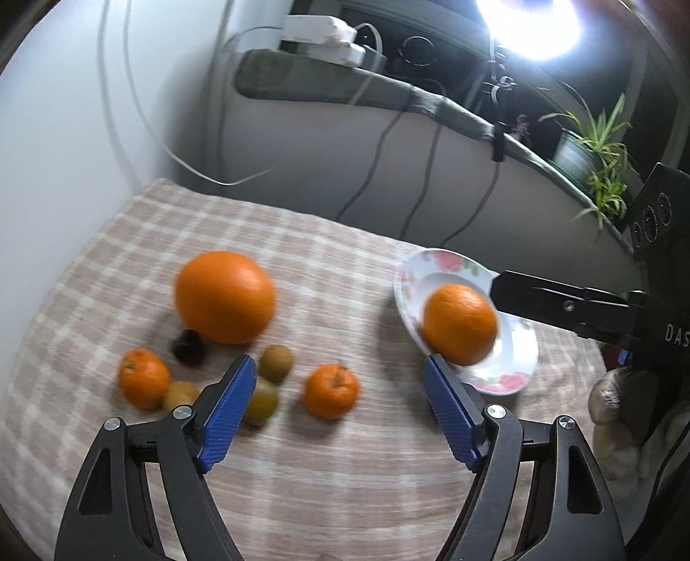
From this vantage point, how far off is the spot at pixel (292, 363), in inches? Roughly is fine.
7

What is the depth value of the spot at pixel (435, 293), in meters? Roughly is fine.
0.20

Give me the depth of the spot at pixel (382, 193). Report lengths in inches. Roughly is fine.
18

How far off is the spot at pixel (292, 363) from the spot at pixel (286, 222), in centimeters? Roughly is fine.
18

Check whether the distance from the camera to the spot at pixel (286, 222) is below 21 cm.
No.

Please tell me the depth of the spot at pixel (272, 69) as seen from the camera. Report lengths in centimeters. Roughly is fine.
31

